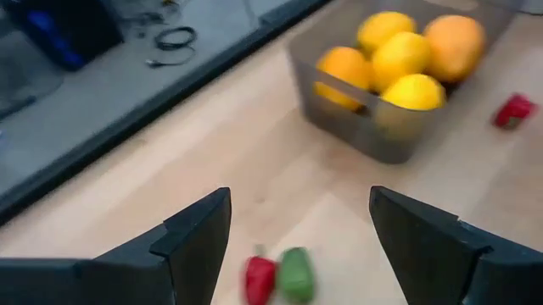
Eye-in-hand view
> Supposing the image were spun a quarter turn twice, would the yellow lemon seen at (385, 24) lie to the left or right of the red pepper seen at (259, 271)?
Left.
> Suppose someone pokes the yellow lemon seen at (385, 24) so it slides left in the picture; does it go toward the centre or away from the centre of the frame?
Toward the centre.
